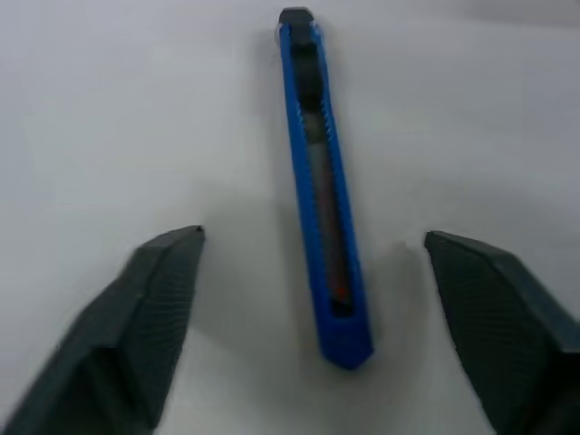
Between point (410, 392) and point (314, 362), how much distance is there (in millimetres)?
25

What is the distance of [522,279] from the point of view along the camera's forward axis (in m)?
0.067

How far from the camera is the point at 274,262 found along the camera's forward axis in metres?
0.102

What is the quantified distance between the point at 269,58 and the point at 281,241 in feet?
0.214

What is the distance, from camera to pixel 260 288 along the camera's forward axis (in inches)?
3.91

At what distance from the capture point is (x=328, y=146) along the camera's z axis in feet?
0.341

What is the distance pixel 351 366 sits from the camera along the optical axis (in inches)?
3.51

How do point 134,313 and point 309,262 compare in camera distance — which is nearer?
point 134,313

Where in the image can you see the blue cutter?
(323, 186)

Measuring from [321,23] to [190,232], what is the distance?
0.089 metres

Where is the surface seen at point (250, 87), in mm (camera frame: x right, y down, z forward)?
(-13, -44, 120)

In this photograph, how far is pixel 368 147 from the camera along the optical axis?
0.113 metres

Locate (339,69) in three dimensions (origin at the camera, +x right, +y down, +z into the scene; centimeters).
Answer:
(1.7, -5.1, 12.1)

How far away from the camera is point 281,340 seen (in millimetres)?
95

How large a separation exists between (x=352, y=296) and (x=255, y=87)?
0.076 meters

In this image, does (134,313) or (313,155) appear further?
(313,155)

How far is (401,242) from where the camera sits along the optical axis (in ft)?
0.340
